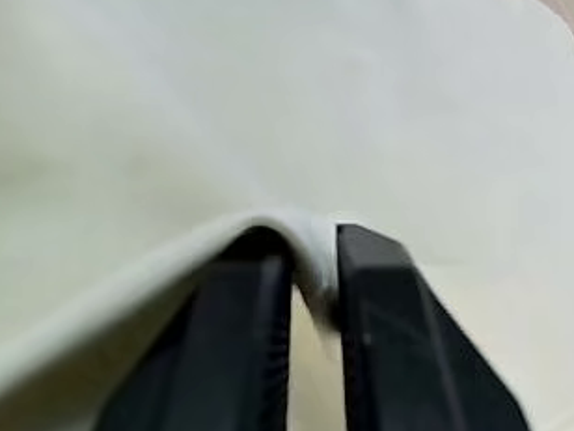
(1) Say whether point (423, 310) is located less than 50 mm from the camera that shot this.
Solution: No
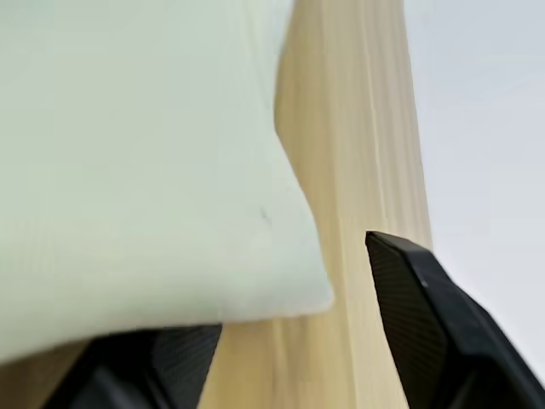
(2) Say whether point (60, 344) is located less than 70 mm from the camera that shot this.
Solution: No
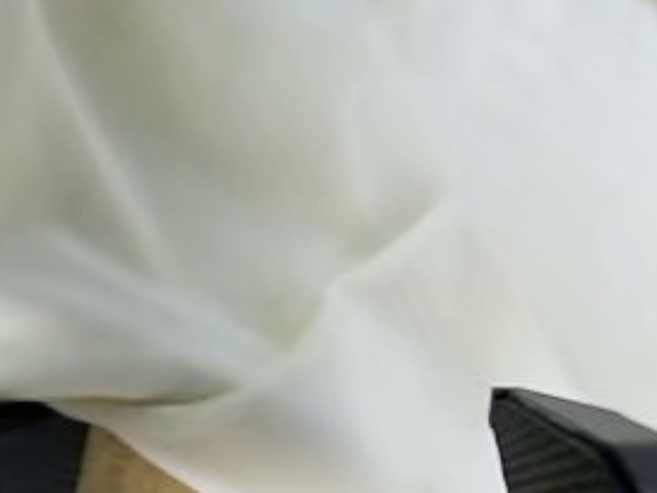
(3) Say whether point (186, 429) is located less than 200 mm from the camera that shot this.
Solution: Yes
